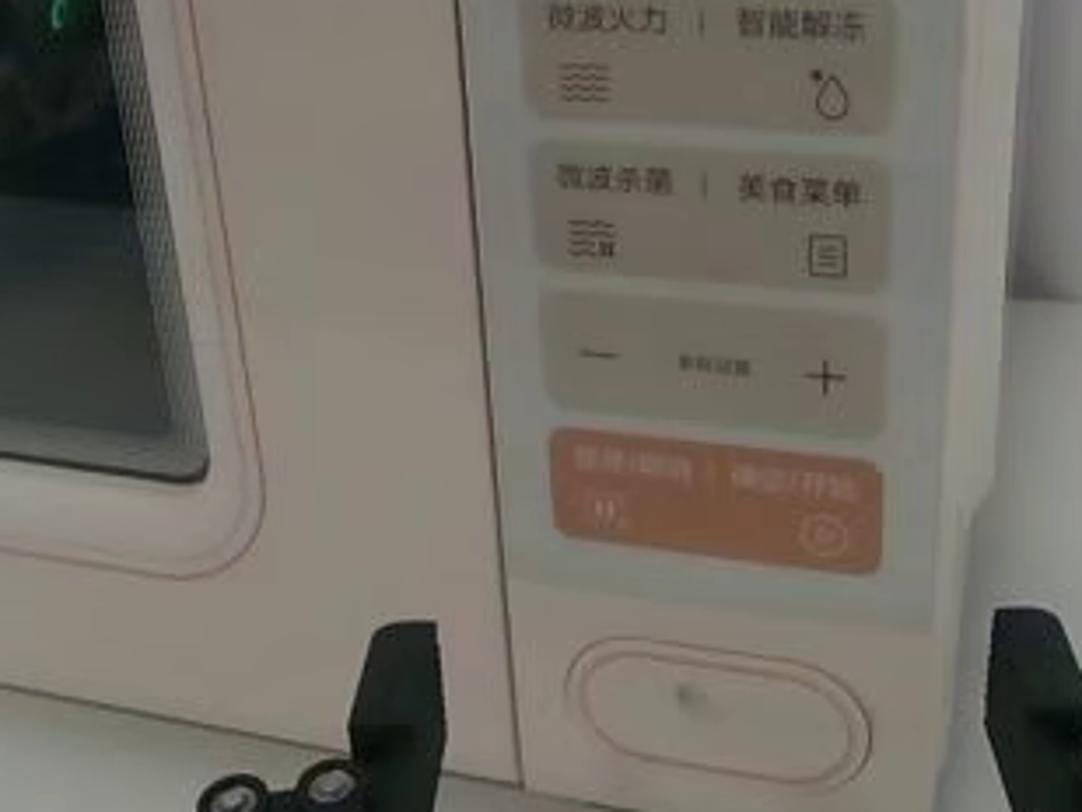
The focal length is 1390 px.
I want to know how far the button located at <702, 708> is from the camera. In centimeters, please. about 25.5 centimeters
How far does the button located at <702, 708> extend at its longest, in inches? about 2.2 inches
